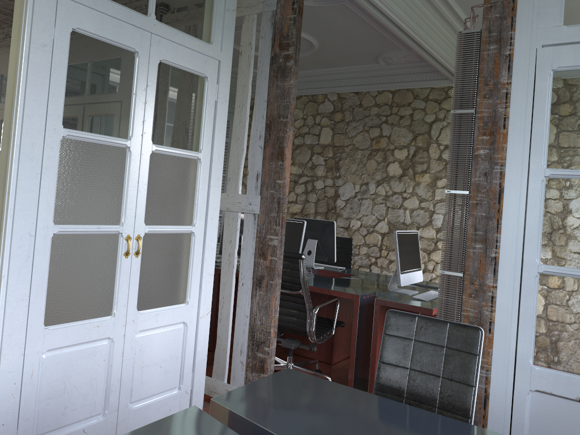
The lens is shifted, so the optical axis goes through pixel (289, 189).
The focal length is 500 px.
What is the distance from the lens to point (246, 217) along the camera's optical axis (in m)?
3.31

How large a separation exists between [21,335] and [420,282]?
3370 mm

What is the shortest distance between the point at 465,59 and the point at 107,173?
72.2 inches

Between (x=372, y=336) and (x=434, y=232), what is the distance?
223cm

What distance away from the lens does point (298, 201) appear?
652 centimetres

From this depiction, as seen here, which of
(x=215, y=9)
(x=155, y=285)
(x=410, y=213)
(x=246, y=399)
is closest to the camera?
(x=246, y=399)

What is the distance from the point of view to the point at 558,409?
2.18 metres

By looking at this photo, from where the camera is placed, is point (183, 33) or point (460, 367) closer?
point (460, 367)

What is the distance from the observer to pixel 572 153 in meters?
2.21

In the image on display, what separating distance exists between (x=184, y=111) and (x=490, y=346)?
6.50 ft

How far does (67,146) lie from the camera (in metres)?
2.26

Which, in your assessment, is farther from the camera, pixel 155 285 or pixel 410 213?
pixel 410 213

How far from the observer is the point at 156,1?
2.62 meters

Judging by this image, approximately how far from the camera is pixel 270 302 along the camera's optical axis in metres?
3.15

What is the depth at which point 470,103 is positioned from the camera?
96.4 inches

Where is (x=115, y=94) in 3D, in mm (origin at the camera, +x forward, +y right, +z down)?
(2448, -850, -465)

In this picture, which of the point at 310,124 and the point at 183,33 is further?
the point at 310,124

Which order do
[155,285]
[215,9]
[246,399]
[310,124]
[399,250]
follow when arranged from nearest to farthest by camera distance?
[246,399]
[155,285]
[215,9]
[399,250]
[310,124]

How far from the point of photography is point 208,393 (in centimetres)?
338

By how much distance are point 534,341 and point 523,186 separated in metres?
0.70

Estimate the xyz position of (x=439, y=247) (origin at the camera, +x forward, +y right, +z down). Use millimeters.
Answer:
(5455, 1623, 635)

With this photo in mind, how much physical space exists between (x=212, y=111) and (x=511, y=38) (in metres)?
1.65

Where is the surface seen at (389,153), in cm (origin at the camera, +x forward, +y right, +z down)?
(585, 116, -42)
